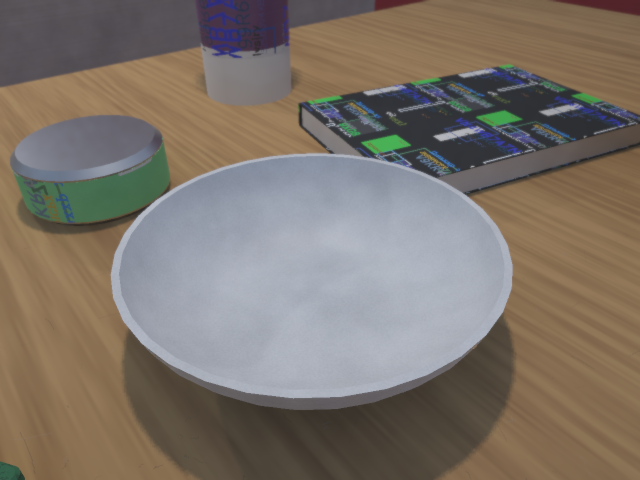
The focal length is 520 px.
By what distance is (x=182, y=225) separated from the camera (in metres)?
0.250

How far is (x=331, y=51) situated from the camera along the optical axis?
22.52 inches

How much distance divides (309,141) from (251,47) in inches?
3.90

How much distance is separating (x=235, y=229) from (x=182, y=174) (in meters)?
0.099

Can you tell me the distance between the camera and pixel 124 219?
0.300m

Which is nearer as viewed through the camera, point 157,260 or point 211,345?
point 211,345

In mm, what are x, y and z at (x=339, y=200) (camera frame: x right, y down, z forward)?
(10, -21, 280)

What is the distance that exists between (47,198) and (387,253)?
185 millimetres

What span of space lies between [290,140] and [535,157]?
0.557 ft

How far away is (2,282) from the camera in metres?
0.255

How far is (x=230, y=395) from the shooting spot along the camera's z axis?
16.1 cm

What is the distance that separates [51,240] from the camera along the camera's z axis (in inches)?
11.16

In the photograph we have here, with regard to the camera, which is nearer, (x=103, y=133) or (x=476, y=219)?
(x=476, y=219)

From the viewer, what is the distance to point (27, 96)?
46.4 cm

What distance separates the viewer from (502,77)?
1.445ft

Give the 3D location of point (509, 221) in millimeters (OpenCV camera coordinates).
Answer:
(108, -11, 296)

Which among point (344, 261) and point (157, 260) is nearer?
point (157, 260)
